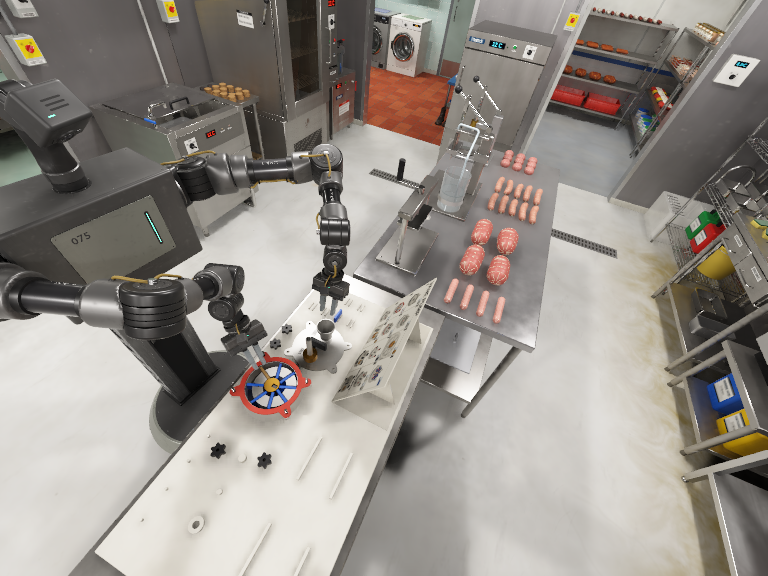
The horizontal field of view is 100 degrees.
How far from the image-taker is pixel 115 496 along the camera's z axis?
1.468m

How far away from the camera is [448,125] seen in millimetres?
3345

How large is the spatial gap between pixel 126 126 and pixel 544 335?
3.228 m

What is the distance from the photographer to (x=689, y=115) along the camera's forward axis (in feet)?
10.034

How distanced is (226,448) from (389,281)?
83.1cm

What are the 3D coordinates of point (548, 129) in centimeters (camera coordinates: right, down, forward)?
(269.4, -259.6, 524.3)

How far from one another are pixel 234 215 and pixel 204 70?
1.261 m

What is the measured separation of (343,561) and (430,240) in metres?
1.249

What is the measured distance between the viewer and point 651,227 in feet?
11.220

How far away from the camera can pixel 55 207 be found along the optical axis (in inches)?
25.74

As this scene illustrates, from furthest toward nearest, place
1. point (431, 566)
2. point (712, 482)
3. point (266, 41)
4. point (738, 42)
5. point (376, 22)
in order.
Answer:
point (376, 22) > point (738, 42) > point (266, 41) > point (712, 482) > point (431, 566)

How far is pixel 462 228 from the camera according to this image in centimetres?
171.1

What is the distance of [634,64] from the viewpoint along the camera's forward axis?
531.8 centimetres

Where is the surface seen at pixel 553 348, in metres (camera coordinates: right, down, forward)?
(1.221, 0.436, 2.306)

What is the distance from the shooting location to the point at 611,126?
5.698 metres

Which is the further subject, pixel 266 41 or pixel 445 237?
pixel 266 41

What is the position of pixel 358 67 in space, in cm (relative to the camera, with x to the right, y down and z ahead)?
(-31.9, -276.3, 401.1)

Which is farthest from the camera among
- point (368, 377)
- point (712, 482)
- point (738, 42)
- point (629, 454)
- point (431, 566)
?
point (738, 42)

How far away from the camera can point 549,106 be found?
6.063 metres

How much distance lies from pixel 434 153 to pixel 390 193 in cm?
121.7

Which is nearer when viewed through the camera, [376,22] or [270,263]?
[270,263]

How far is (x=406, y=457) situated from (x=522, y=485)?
0.625m
